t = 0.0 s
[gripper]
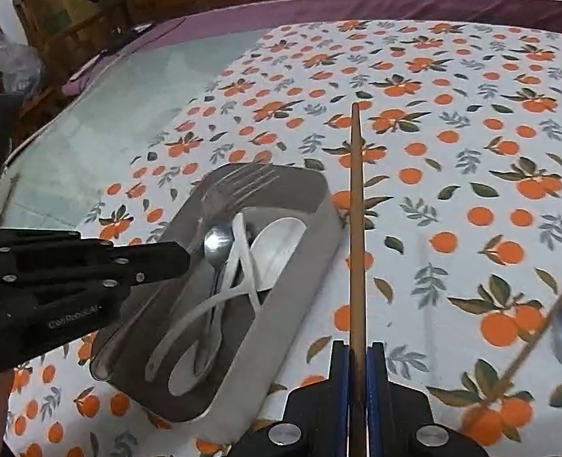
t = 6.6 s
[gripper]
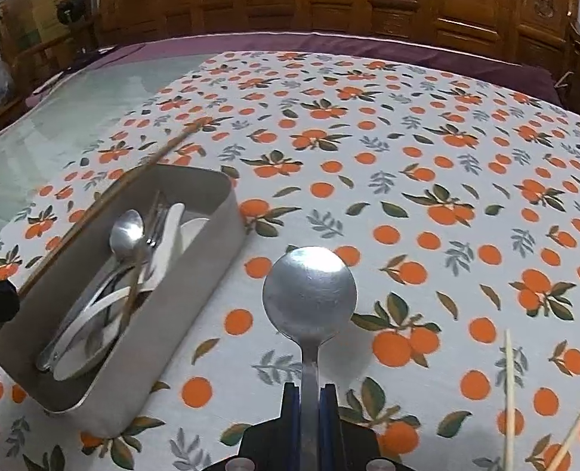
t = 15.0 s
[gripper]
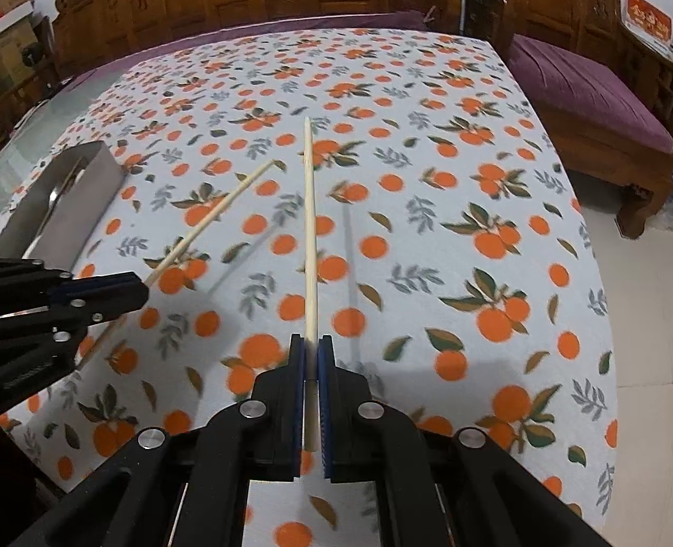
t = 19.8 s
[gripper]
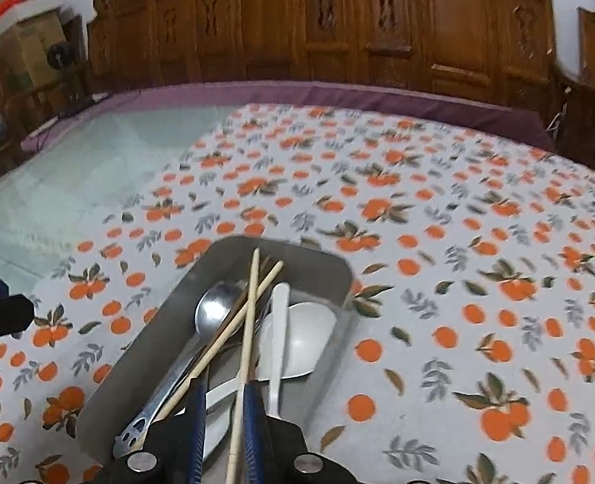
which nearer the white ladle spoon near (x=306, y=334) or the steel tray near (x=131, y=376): steel tray
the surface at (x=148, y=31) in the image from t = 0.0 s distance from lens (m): 1.640
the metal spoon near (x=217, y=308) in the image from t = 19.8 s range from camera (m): 0.284
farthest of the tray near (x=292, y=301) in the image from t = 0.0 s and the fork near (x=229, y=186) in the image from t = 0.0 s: fork
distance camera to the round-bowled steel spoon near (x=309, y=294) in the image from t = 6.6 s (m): 0.149
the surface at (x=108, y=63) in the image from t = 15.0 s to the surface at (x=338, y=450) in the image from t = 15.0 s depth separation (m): 1.068
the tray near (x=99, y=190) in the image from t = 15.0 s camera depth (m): 0.277
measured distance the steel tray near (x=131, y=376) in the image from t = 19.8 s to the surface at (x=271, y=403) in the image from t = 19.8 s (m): 0.101
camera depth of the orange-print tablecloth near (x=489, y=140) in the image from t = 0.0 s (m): 0.353
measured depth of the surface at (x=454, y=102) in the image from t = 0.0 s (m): 0.410
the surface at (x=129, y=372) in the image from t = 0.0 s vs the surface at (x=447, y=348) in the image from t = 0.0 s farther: surface at (x=129, y=372) in the image from t = 0.0 s
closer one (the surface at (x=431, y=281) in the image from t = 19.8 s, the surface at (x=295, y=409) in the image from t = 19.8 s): surface at (x=295, y=409) in the image from t = 19.8 s
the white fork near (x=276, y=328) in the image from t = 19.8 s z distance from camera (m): 0.266
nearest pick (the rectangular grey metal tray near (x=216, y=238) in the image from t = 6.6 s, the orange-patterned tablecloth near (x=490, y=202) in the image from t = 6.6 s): rectangular grey metal tray
